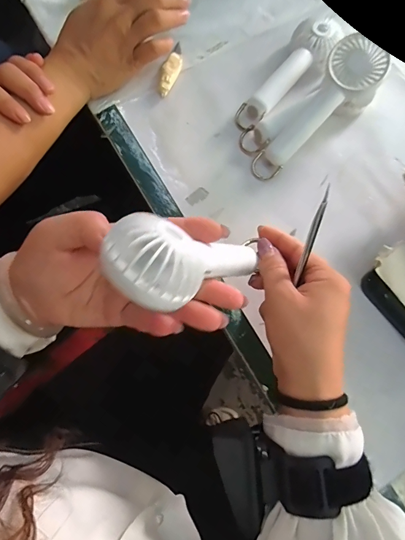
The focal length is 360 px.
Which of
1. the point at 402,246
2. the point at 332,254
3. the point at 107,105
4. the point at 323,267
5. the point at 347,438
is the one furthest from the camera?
the point at 107,105

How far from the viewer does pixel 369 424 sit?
0.310 meters

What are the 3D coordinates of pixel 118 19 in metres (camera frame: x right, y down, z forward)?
(-0.085, -0.253, 0.366)

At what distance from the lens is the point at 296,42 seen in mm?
406

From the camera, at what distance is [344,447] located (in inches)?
8.77

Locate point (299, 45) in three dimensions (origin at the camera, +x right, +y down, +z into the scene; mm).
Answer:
(108, -250, 402)

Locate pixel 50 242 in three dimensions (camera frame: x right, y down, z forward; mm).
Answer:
(-99, -18, 235)

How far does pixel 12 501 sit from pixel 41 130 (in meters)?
0.305

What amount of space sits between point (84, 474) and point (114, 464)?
5.1 cm

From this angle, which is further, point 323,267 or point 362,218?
point 362,218

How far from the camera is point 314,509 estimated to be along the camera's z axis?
0.728 feet

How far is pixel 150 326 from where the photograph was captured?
0.764ft

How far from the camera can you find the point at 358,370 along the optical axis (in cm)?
32.5

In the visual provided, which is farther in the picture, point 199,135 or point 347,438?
point 199,135

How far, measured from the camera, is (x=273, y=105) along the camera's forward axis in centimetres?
39.5

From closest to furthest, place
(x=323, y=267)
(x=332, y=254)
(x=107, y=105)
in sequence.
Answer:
(x=323, y=267) < (x=332, y=254) < (x=107, y=105)

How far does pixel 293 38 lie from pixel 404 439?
0.426 metres

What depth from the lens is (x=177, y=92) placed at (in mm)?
405

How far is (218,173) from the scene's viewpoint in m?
0.379

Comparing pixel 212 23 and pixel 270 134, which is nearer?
pixel 270 134

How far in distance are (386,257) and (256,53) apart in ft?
0.934

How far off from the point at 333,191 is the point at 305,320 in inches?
7.55

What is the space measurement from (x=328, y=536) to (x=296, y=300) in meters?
0.142
